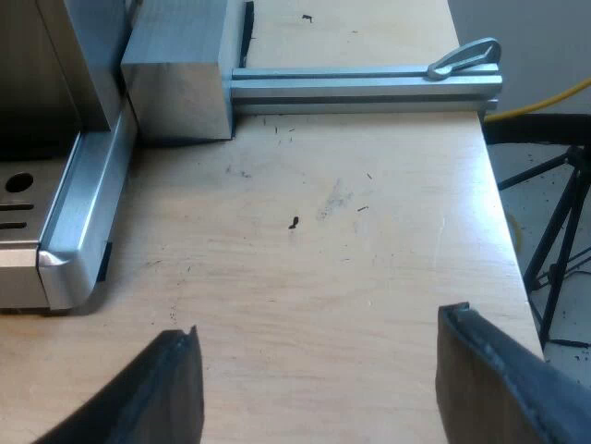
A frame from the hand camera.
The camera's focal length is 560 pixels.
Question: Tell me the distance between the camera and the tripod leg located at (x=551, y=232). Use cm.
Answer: 104.8

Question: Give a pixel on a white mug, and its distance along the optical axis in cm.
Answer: not in the image

